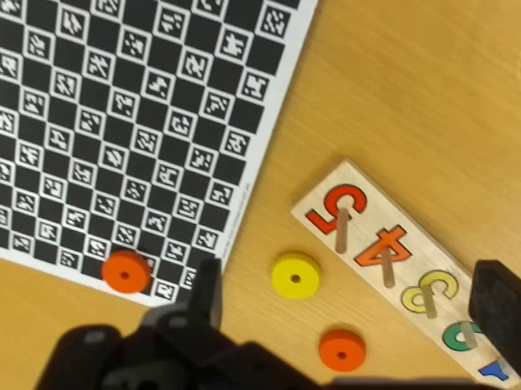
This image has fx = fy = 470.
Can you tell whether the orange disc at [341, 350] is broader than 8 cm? No
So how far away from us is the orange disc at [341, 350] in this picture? 36.7 cm
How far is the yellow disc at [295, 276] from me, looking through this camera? 35.3 cm
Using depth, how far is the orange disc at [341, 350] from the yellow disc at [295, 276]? 7.3 cm
